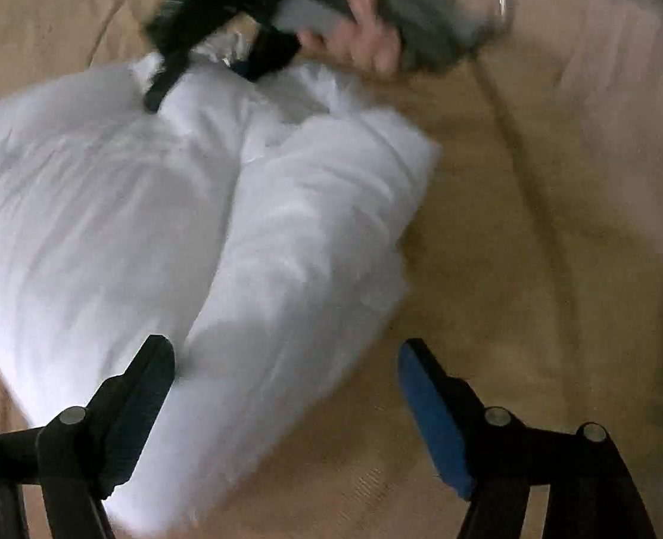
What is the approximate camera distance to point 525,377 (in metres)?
0.233

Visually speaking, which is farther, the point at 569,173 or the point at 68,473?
the point at 569,173

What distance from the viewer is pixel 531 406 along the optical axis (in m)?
0.223

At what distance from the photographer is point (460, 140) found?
34.9cm

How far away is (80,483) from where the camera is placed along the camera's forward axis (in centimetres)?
4.5

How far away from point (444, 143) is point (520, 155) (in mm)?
99

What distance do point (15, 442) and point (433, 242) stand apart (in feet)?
0.892

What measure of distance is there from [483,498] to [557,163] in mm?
432

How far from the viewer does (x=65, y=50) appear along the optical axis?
35.6cm

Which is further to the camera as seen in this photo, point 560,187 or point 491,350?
point 560,187

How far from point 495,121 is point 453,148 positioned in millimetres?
95

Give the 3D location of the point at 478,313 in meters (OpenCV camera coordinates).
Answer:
(0.107, 0.033, 0.252)

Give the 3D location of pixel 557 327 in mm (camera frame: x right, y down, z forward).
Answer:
(184, 49, 255)

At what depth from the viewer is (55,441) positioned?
5.2 cm

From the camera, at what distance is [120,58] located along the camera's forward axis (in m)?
0.352

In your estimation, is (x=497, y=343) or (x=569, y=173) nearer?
(x=497, y=343)

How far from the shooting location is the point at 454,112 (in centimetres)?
37.1

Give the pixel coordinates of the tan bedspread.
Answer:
(501, 260)
